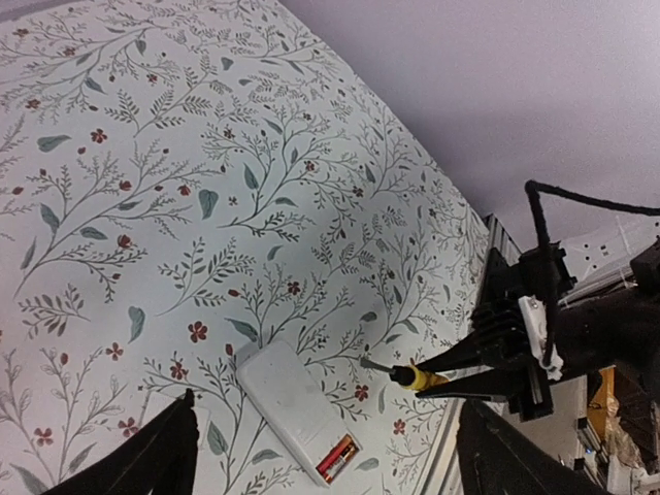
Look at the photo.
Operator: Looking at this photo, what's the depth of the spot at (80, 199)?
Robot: Approx. 23.8 cm.
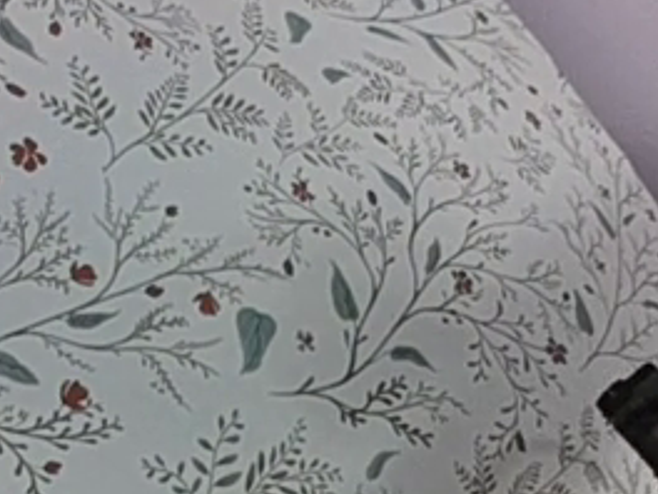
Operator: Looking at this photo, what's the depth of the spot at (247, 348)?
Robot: Approx. 35.7 cm.
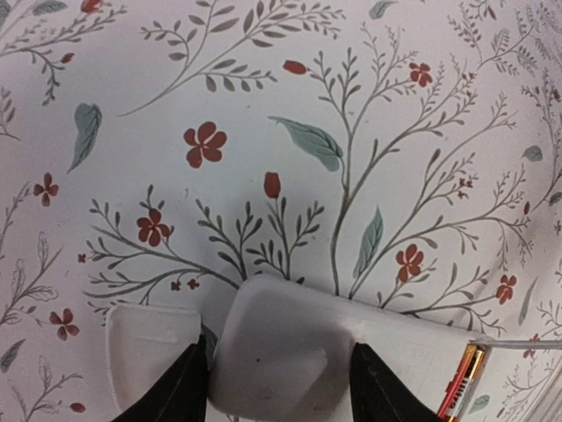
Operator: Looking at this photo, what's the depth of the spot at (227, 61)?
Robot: Approx. 10.8 cm.
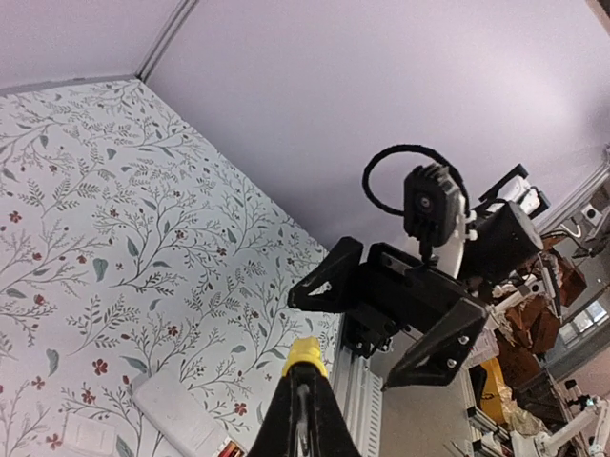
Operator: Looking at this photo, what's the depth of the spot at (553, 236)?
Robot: Approx. 66.2 cm.
